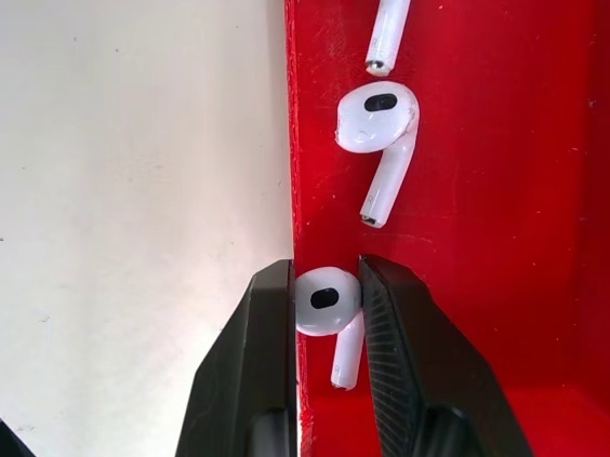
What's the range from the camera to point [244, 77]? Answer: Point [244, 77] appears at a camera distance of 11.0 centimetres.
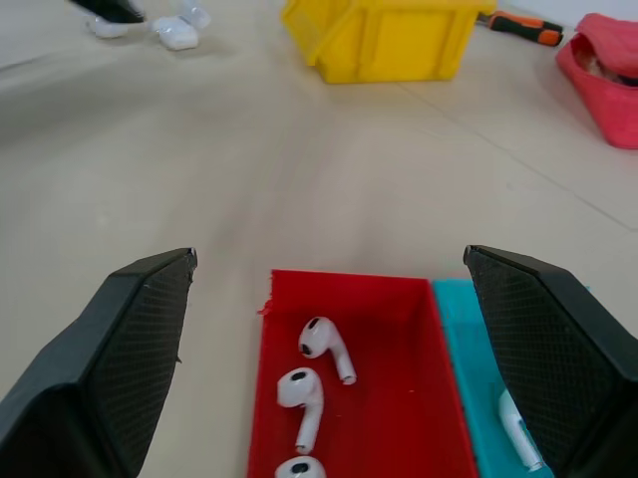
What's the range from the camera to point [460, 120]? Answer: Point [460, 120] appears at a camera distance of 37.1 centimetres.
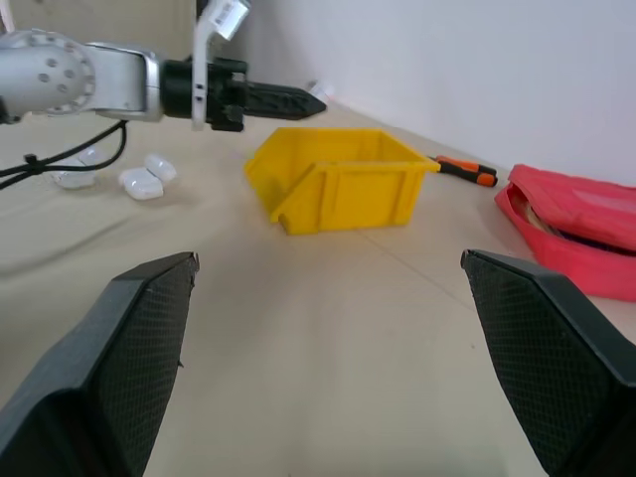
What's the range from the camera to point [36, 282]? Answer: Point [36, 282] appears at a camera distance of 29.0 centimetres.
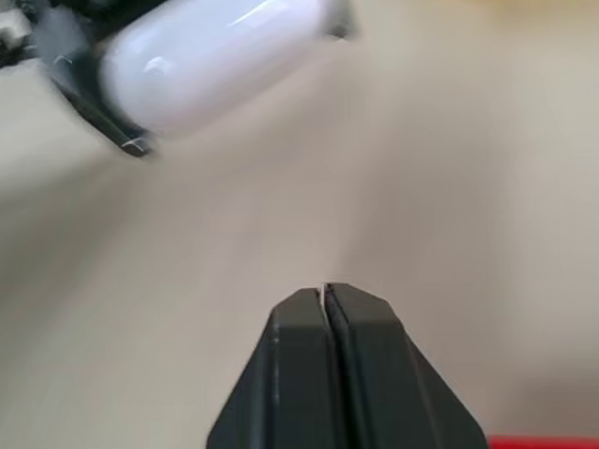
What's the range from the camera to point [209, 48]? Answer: Point [209, 48] appears at a camera distance of 12.1 centimetres.
